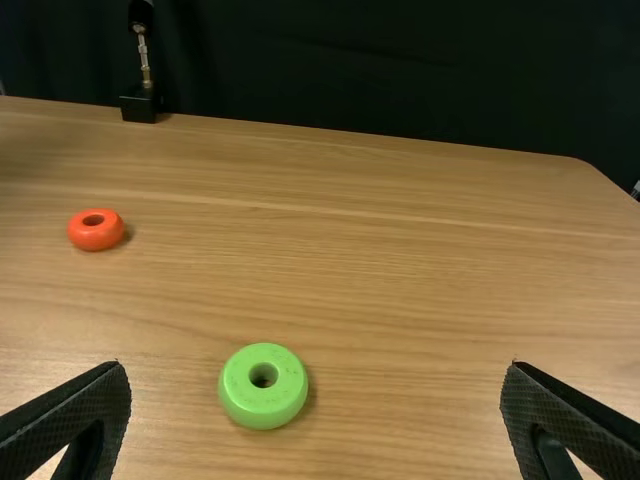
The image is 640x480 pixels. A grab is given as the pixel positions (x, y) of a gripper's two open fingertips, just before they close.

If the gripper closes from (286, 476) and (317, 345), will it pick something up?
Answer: No

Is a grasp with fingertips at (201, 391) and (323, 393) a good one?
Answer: Yes

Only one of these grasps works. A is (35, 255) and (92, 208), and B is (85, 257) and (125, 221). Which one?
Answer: B

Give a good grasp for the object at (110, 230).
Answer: [[55, 245], [138, 227]]

